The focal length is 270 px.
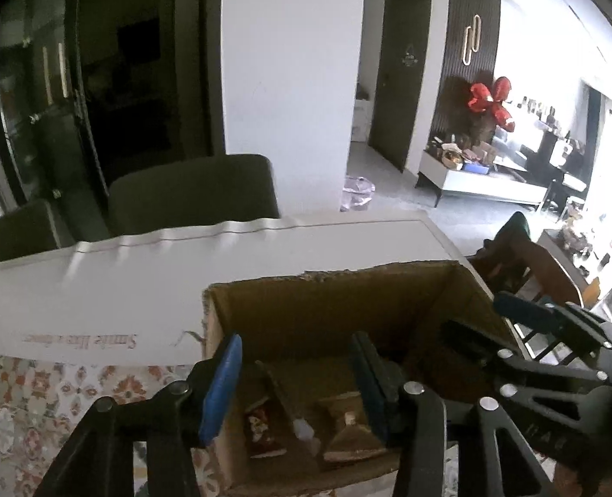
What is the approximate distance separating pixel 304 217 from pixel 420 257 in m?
0.240

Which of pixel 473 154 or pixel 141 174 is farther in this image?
pixel 473 154

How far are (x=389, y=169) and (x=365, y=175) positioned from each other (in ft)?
1.274

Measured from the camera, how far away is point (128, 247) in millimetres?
438

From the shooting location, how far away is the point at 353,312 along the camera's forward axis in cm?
23.7

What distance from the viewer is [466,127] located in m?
2.042

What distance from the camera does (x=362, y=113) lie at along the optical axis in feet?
9.978

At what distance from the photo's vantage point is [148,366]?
270mm

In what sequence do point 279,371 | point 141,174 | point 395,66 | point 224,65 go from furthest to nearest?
point 395,66 > point 224,65 > point 141,174 > point 279,371

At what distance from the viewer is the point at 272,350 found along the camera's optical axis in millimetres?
255

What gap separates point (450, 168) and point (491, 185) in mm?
644

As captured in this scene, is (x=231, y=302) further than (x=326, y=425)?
No

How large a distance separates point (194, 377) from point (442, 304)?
0.833ft

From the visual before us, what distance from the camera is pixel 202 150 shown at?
1229 mm

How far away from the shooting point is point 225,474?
0.095 metres

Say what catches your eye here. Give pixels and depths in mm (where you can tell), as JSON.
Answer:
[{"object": "red packet", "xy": [262, 430], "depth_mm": 219}, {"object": "open cardboard box", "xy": [333, 291], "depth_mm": 212}, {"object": "patterned cloth", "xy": [39, 400]}, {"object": "brown packet", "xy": [349, 434], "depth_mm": 199}, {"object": "white table", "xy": [125, 288], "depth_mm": 362}]

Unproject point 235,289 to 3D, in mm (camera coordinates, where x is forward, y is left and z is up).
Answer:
(189, 52, -29)

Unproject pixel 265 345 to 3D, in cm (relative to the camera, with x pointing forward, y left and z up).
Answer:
(24.7, 4.0, -9.5)
